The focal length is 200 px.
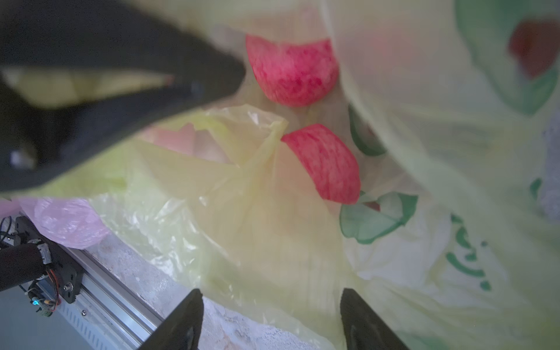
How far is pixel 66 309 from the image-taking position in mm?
374

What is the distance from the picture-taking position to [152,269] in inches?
11.52

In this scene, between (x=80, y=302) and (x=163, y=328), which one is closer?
(x=163, y=328)

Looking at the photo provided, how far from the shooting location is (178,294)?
0.276m

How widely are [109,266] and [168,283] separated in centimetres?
13.1

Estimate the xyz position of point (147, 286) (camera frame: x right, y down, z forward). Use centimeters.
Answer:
(-18.9, 14.4, 29.9)

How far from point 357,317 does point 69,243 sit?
293mm

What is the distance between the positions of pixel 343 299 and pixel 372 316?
1.8cm

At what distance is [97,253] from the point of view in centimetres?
33.6

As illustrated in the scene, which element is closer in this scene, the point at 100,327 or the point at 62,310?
the point at 100,327

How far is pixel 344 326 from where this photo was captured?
8.9 cm

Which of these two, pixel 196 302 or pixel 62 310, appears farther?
pixel 62 310

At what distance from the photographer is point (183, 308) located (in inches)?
3.06

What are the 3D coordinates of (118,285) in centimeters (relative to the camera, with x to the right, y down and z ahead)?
(-25.2, 15.4, 32.2)

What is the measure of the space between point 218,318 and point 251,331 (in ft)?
0.155

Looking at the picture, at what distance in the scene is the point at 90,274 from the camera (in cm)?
34.5

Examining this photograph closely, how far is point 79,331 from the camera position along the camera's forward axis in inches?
14.33
